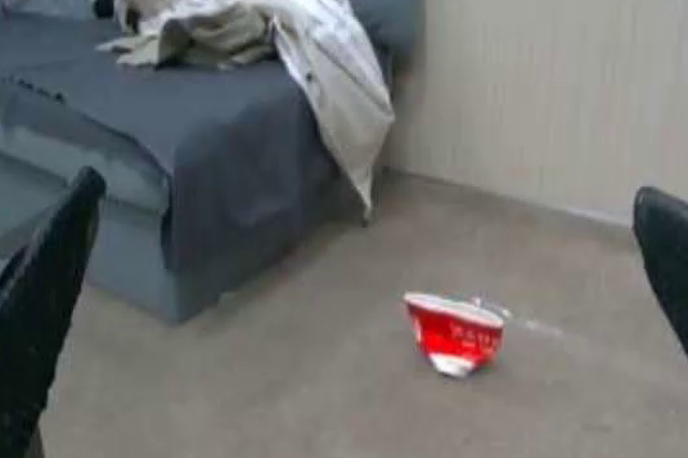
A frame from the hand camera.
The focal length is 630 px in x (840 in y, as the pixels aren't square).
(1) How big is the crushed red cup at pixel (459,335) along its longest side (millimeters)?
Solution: Around 134 mm long.
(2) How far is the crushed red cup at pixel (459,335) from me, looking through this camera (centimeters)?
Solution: The depth is 98.5 cm.
